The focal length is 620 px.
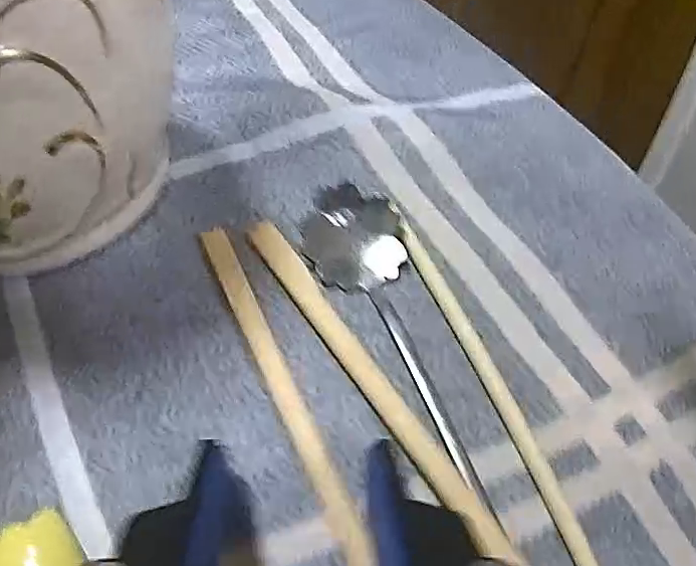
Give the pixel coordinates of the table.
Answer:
(652, 257)

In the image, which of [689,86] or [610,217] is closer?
[610,217]

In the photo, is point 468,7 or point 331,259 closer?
point 331,259

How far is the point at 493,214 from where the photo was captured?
175 millimetres

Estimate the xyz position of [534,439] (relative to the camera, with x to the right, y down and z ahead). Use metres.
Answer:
(0.042, 0.034, 0.131)

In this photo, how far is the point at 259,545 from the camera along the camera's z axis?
0.382 ft

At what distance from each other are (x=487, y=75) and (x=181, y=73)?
0.112m

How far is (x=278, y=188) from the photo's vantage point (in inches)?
6.92

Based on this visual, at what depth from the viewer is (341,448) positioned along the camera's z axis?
5.14 inches

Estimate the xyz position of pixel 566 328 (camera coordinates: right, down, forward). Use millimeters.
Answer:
(57, 11, 154)

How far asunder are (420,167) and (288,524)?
0.111 metres

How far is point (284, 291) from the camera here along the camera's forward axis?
0.155 meters

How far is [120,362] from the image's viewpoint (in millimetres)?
139

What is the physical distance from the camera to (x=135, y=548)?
83 mm

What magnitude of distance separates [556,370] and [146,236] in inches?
4.46

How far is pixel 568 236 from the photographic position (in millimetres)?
172

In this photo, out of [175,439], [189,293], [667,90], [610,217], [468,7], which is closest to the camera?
[175,439]

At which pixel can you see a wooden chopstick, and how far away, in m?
[290, 398], 0.137 m

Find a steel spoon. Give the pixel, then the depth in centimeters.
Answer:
[361, 247], 15.9 centimeters

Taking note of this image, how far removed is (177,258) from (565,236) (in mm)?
110
